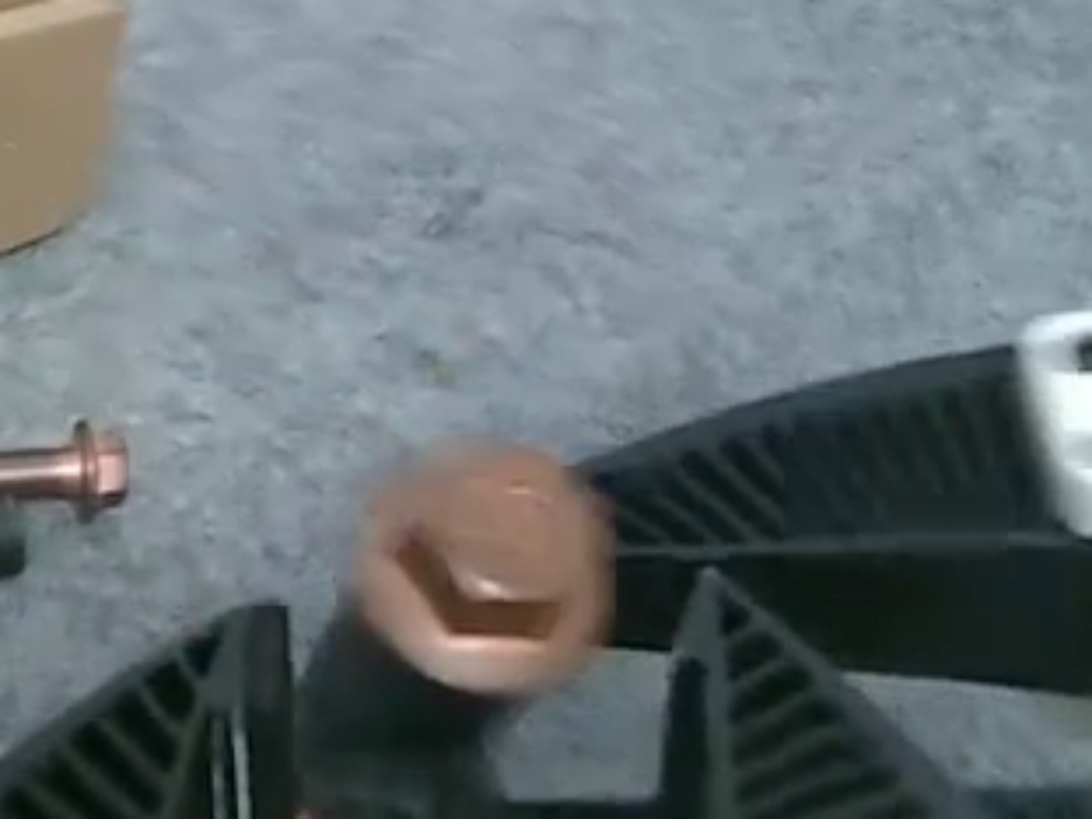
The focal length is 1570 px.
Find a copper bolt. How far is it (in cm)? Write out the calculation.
Position in the image: (488, 540)
Edges: (484, 446), (484, 694)
Span in pixels = 694 − 446 = 248 px
Actual span ≈ 2.0 cm
Depth = focal length × actual span ÷ span in pixels = 1570 × 2.0 ÷ 248 = 12.7 cm
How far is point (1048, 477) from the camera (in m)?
0.137
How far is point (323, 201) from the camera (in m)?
0.410
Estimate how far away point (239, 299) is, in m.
0.380
